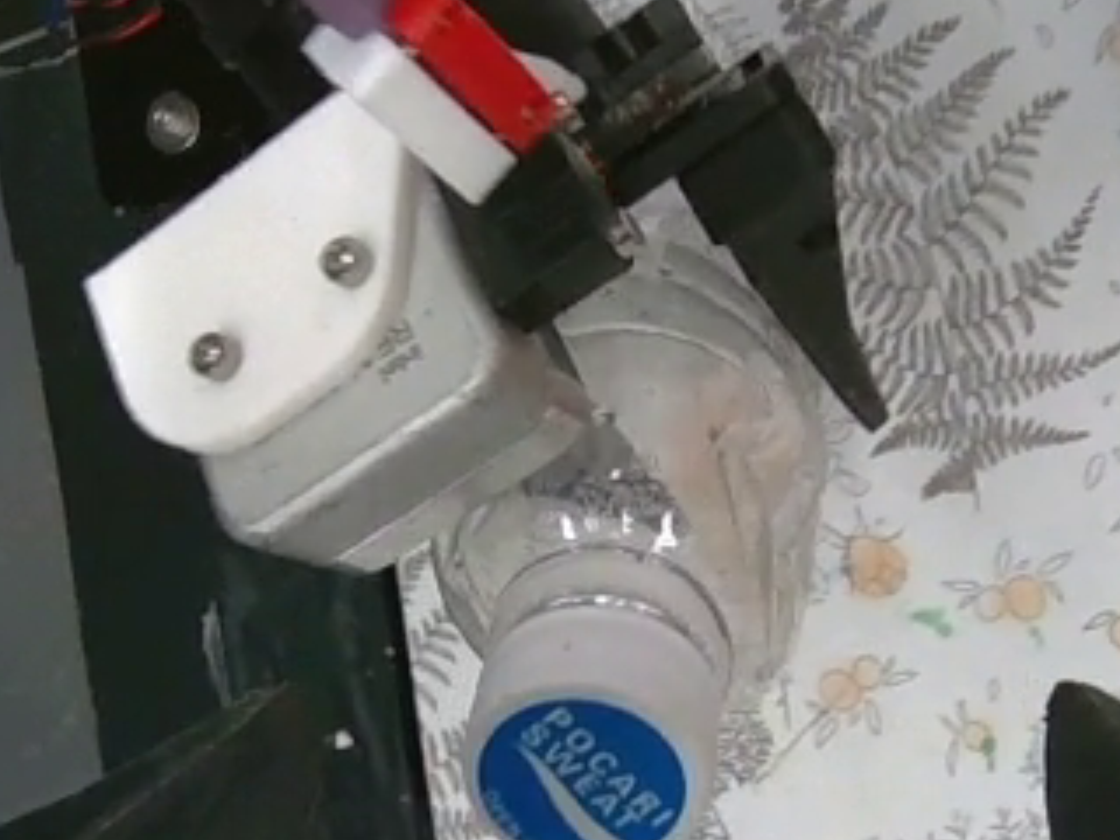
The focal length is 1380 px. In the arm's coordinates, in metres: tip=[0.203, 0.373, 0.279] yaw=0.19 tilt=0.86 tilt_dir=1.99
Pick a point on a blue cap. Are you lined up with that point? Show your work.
Blue cap: at (579, 761)
Going straight down, the gripper lands at: (700, 703)
Offset right in the picture ≈ -0.013 m
Offset up in the picture ≈ -0.007 m
Picture right, in the arm's axes = (cos(yaw), sin(yaw)) = (cos(0.19), sin(0.19)) = (0.982, 0.189)
Picture up, in the arm's axes = (-sin(yaw), cos(yaw)) = (-0.189, 0.982)
Move = offset right * picture right + offset up * picture up = -0.013 * (0.982, 0.189) + (-0.007) * (-0.189, 0.982) = (-0.011, -0.009) m
Goal = tip + move = (0.203, 0.373) + (-0.011, -0.009) = (0.192, 0.364) m
Distance to move = sqrt((-0.011)^2 + (-0.009)^2) = 0.014 m
Lined up (within 0.02 m)? 0.014 < 0.02, so yes
